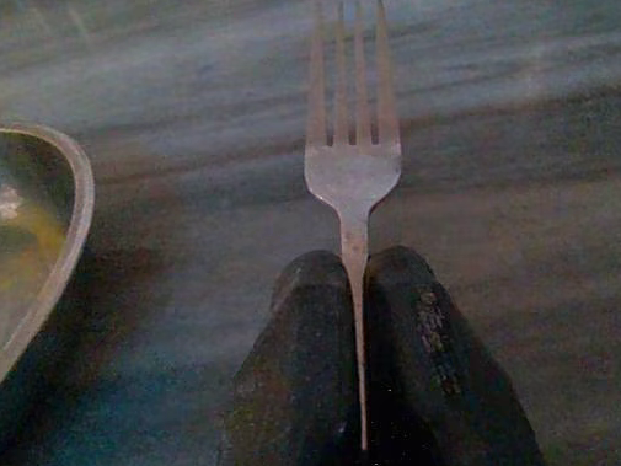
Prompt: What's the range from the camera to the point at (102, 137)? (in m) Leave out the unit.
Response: 0.204

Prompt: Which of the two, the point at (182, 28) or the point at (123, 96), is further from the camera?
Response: point at (182, 28)

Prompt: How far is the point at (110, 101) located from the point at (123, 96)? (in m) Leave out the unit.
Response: 0.006

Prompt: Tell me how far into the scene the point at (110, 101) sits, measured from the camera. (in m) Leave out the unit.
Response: 0.228

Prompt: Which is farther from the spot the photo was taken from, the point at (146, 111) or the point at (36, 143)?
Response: point at (146, 111)

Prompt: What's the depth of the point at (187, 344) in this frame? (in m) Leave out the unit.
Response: 0.119

